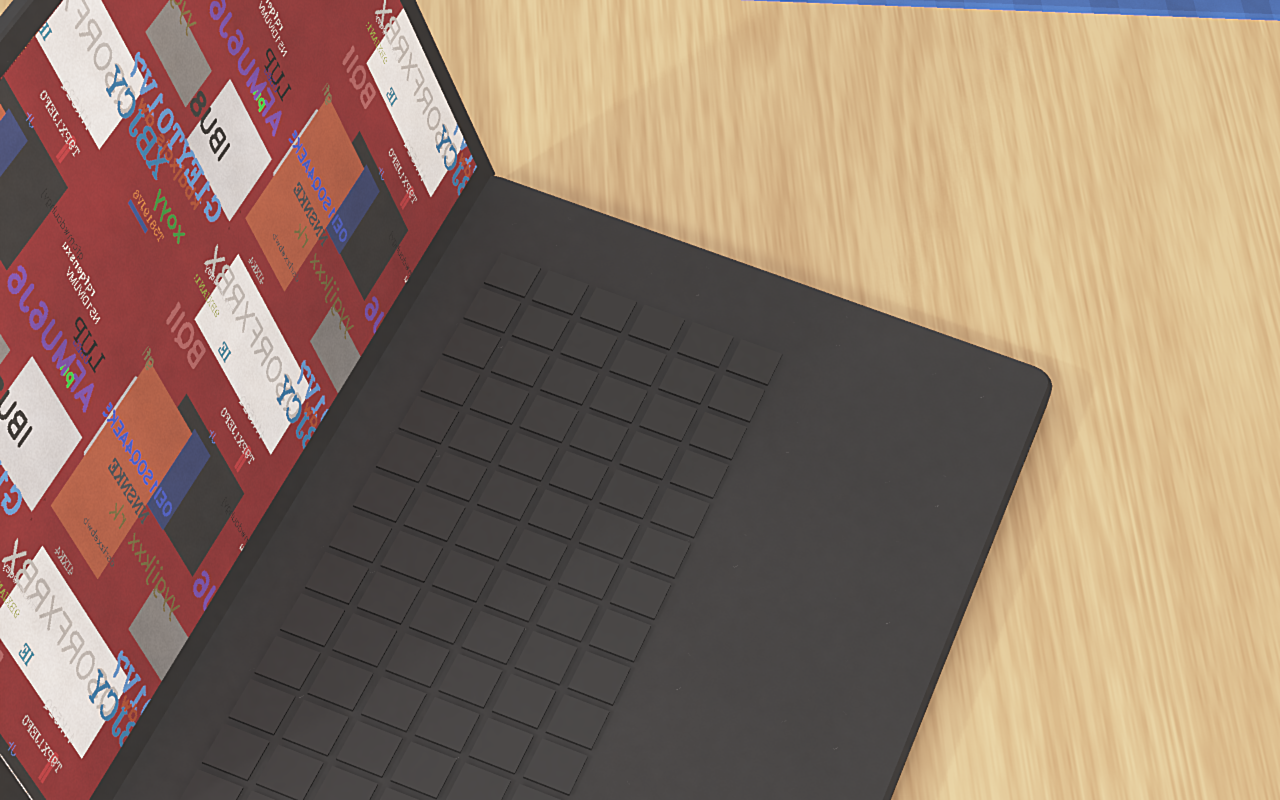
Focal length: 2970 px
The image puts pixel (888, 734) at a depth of 0.98 meters.
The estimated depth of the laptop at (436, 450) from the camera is 1.03 meters.
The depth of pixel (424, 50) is 1.08 meters.
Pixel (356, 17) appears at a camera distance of 1.04 meters.
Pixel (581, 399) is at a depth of 1.06 meters.
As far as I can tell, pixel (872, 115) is 1.18 meters from the camera.
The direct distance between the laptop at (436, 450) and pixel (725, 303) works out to 0.13 meters.
